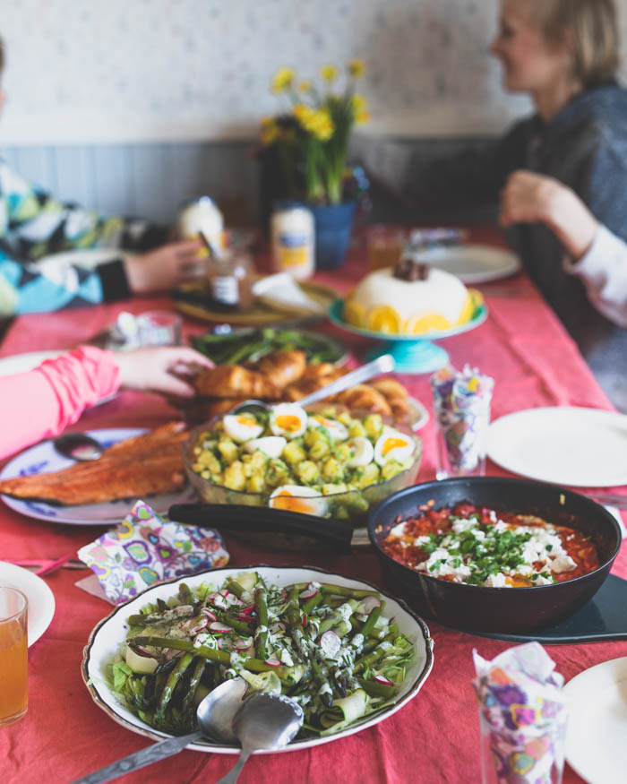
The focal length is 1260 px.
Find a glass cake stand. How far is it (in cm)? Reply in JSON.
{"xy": [408, 344], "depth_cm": 203.5}
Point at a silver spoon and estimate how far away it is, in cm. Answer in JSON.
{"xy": [332, 386], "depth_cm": 170.5}
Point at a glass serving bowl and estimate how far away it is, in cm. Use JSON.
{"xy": [328, 504], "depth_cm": 138.4}
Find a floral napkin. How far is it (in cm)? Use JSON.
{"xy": [150, 553], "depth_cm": 138.9}
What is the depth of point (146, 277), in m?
2.522
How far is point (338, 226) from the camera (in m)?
2.677
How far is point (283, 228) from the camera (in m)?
2.540
